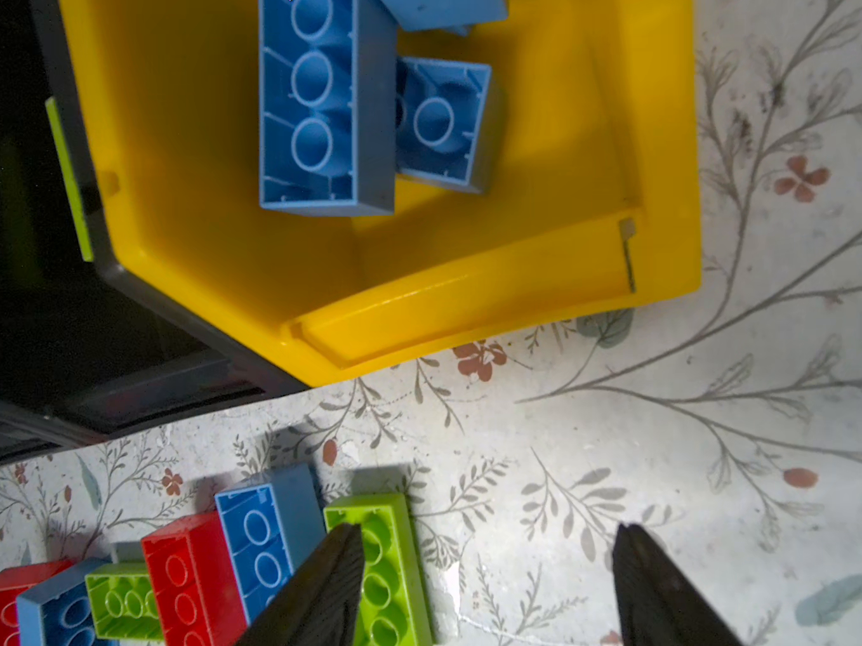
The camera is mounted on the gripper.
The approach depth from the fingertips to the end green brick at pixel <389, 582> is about 0.038 m.
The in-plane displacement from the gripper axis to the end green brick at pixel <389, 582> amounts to 0.040 m left and 0.071 m down.
